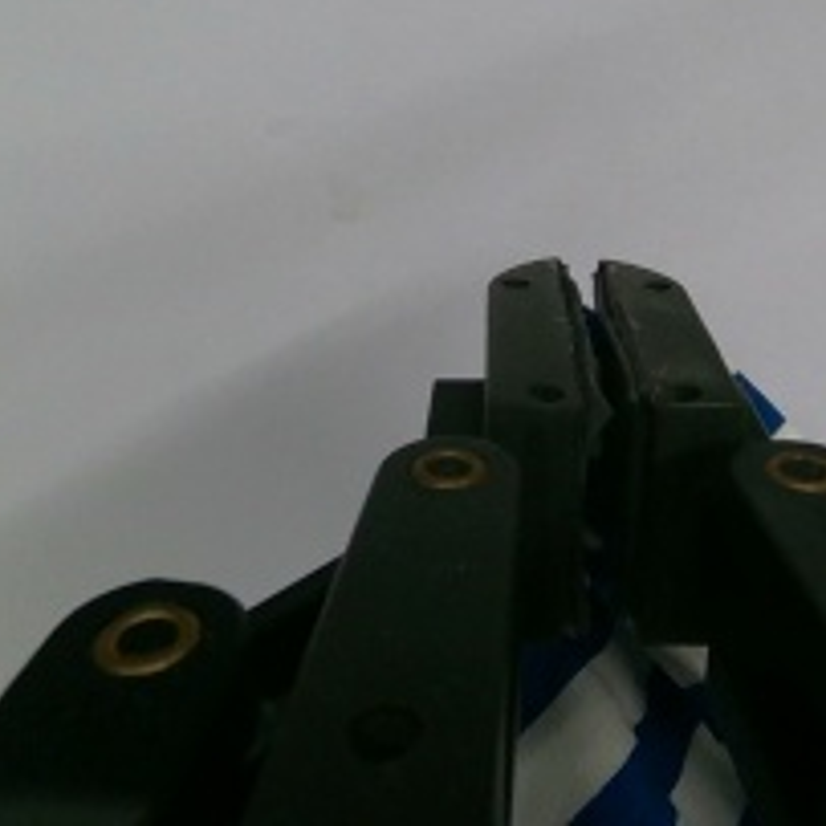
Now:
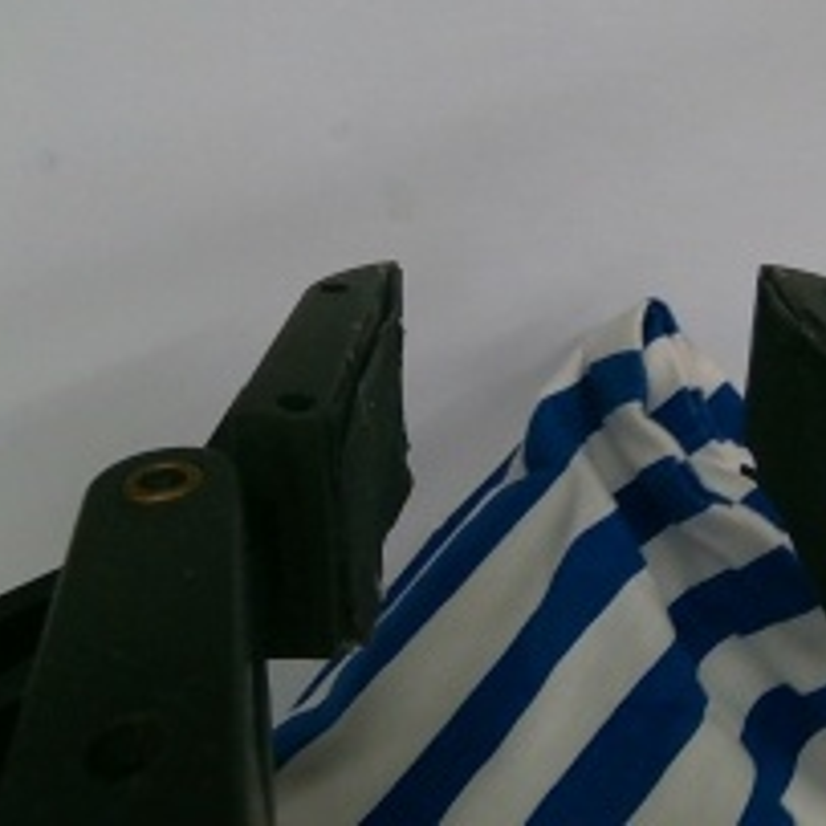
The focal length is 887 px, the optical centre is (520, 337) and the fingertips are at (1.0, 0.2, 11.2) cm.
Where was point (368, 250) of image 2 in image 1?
[313, 254]
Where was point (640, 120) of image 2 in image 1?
[601, 96]
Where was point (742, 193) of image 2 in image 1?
[710, 171]
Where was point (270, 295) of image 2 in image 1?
[215, 303]
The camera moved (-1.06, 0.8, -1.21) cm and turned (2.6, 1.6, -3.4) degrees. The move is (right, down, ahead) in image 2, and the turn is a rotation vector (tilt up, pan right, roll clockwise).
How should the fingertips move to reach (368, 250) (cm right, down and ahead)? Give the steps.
In image 1: (313, 254)
Lens distortion: small
With the camera's turn undone = (313, 254) rotated by (-2.6, -1.6, 3.4) degrees = (292, 281)
Shift in x = 292 - 368 = -76 px
Pixels from centre = 292 - 520 = -228 px
Depth = (focal length * move right - pixels from centre * move ahead) / shift = (887 * (-1.06) - (-228) * (-1.21)) / (-76) = (-940.22 - 275.88) / (-76) = -1216.1 / (-76) = 16.0 cm
Right of the camera = (x - centre x) * depth / focal length = (368 - 520) * 16.0 / 887 = -2.7 cm
Down from the camera = (y - centre y) * depth / focal length = (250 - 337) * 16.0 / 887 = -1.6 cm
Offset = (right, down, depth) - fingertips = (-2.7, -1.6, 16.0) - (1.0, 0.2, 11.2) = (-3.7, -1.8, 4.8) cm
Would the fingertips close on that exact spot? no
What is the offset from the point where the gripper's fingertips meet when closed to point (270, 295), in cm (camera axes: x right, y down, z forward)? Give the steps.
In image 1: (215, 303)
Lens distortion: small
With the camera's turn undone = (215, 303) rotated by (-2.6, -1.6, 3.4) degrees = (189, 324)
Shift in x = 189 - 270 = -81 px
Pixels from centre = 189 - 520 = -331 px
Depth = (focal length * move right - pixels from centre * move ahead) / shift = (887 * (-1.06) - (-331) * (-1.21)) / (-81) = (-940.22 - 400.51) / (-81) = -1340.73 / (-81) = 16.6 cm
Right of the camera = (x - centre x) * depth / focal length = (270 - 520) * 16.6 / 887 = -4.7 cm
Down from the camera = (y - centre y) * depth / focal length = (295 - 337) * 16.6 / 887 = -0.8 cm
Offset = (right, down, depth) - fingertips = (-4.7, -0.8, 16.6) - (1.0, 0.2, 11.2) = (-5.7, -1.0, 5.4) cm
Would the fingertips close on that exact spot? no
